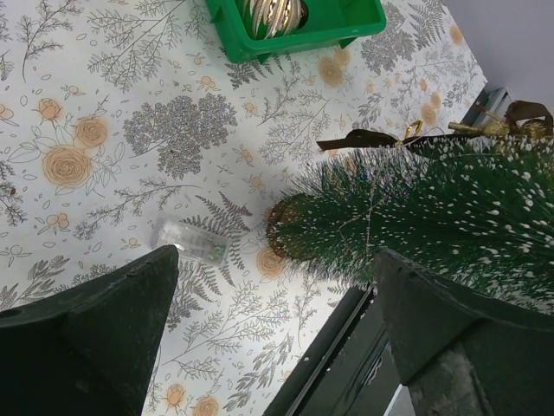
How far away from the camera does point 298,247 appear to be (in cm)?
30.9

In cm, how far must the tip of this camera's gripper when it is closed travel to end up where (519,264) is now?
12.2

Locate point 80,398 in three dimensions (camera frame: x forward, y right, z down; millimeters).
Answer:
(78, -46, 44)

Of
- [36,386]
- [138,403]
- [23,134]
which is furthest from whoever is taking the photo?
[23,134]

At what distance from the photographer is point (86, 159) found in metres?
0.325

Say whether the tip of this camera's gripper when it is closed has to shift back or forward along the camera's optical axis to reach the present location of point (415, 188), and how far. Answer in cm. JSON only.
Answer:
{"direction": "forward", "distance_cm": 5.5}

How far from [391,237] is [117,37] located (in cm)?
34.1

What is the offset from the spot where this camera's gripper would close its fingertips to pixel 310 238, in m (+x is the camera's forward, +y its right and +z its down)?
(0.130, 0.028, 0.003)

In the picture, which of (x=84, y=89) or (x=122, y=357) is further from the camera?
(x=84, y=89)

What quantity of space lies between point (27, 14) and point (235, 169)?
0.802 feet

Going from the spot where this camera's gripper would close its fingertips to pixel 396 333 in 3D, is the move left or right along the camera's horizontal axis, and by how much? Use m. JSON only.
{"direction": "right", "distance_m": 0.044}

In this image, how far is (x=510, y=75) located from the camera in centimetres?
72.5

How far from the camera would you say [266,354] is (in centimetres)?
39.4

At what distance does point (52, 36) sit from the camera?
32.2 cm

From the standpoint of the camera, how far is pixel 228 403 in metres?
0.366

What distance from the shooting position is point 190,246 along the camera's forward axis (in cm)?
34.5

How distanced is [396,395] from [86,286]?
1.677 feet

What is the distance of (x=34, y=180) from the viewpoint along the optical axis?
30.2 cm

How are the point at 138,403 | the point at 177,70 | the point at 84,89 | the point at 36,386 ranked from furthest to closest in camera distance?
the point at 177,70 → the point at 84,89 → the point at 138,403 → the point at 36,386

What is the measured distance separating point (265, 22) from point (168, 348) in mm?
367

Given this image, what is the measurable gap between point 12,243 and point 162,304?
0.245m

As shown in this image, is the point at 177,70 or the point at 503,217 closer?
the point at 503,217

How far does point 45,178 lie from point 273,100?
0.270m

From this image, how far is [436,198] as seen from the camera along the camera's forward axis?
19.6 centimetres

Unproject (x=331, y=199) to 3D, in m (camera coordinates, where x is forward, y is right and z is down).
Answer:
(0.250, 0.039, -0.008)

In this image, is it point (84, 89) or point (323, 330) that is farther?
point (323, 330)

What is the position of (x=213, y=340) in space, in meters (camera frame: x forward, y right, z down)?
(0.366, -0.071, 0.140)
